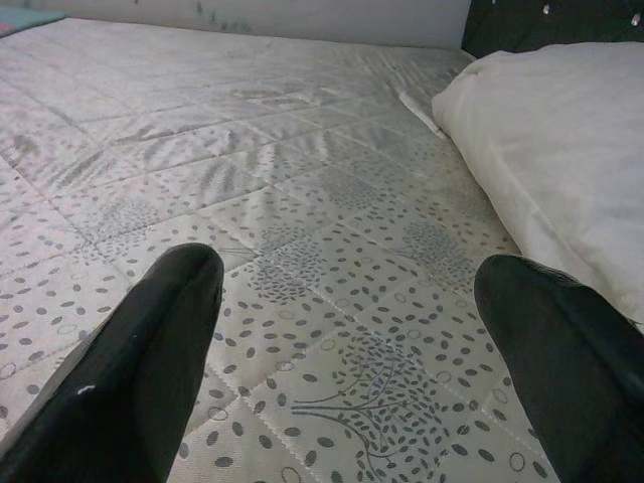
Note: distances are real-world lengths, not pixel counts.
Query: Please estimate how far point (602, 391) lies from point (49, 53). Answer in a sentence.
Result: Measured in 3D, the distance from point (602, 391) to point (49, 53) is 1096 millimeters.
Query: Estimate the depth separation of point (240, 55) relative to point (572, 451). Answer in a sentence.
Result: Point (240, 55) is more remote from the camera than point (572, 451) by 937 millimeters.
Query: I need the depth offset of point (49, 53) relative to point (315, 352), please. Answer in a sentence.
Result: Along the viewing axis, point (49, 53) lies beyond point (315, 352) by 586 millimeters.
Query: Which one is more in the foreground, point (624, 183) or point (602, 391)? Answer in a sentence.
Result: Measured from the camera, the closer of point (624, 183) and point (602, 391) is point (602, 391).
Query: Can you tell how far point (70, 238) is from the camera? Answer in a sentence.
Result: From the viewpoint of this photo, point (70, 238) is 353 millimeters away.
